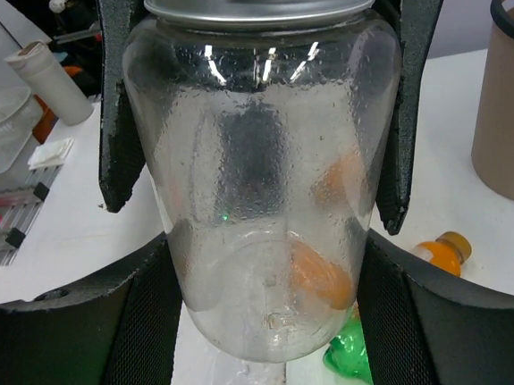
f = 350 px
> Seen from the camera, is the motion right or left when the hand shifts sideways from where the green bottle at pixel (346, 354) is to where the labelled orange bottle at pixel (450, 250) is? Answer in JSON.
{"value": "right"}
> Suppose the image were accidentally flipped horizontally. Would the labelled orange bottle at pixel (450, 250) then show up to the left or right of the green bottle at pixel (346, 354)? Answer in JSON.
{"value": "left"}
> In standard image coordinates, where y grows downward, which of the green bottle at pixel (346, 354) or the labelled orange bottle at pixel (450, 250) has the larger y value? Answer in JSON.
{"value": "the green bottle"}
